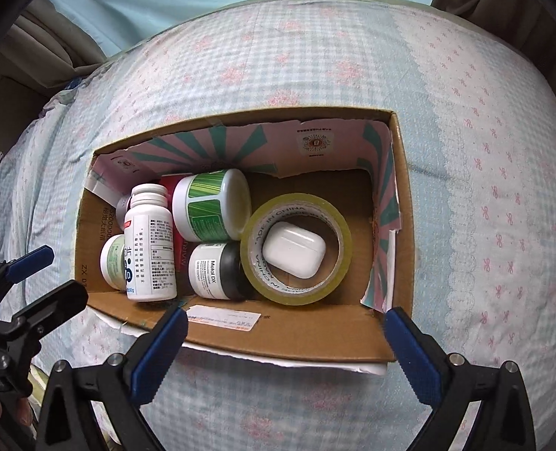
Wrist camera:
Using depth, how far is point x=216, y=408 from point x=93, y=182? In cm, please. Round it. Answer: 31
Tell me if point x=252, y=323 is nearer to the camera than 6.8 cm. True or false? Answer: false
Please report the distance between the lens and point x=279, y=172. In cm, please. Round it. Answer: 22
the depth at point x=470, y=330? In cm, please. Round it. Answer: 17
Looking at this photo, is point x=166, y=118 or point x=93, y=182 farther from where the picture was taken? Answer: point x=166, y=118
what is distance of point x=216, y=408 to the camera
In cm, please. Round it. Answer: 21
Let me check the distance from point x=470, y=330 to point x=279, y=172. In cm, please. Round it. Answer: 27
